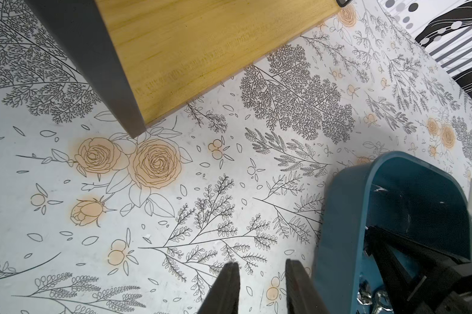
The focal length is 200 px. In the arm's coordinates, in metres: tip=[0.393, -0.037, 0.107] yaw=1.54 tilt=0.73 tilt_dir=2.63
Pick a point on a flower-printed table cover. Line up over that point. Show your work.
Flower-printed table cover: pixel (112, 220)
Where the gripper would land: (217, 232)
Gap right in the picture ~ -0.079 m
Gap up in the picture ~ 0.013 m
Picture right, in the arm's axes = (cos(yaw), sin(yaw)) = (cos(1.54), sin(1.54)) = (0.031, 1.000)
Picture up, in the arm's axes = (-sin(yaw), cos(yaw)) = (-1.000, 0.031)
Move = gap right * picture right + gap up * picture up = -0.079 * (0.031, 1.000) + 0.013 * (-1.000, 0.031) = (-0.015, -0.079) m
New position = tip + move = (0.393, -0.037) + (-0.015, -0.079) = (0.378, -0.116) m
Distance to move = sqrt((-0.015)**2 + (-0.079)**2) = 0.080 m
Lined up already (within 0.02 m)? 0.080 >= 0.02, so no
